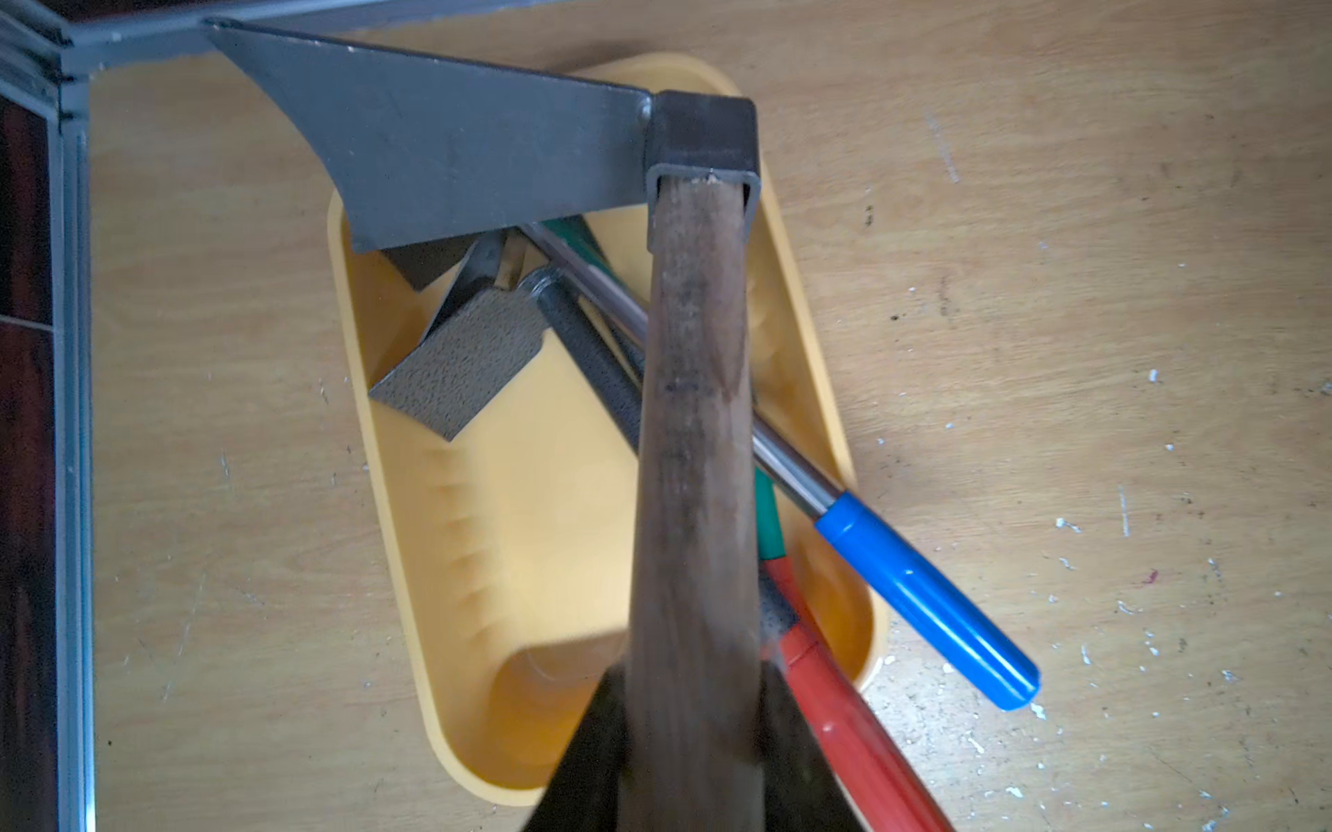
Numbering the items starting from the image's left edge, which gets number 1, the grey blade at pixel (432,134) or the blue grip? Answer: the grey blade
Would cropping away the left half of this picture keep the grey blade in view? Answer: no
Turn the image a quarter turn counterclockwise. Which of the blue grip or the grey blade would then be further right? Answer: the blue grip
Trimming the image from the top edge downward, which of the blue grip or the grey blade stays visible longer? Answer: the blue grip
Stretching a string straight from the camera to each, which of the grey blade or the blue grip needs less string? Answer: the grey blade
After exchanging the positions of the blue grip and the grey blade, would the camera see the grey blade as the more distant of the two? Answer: yes
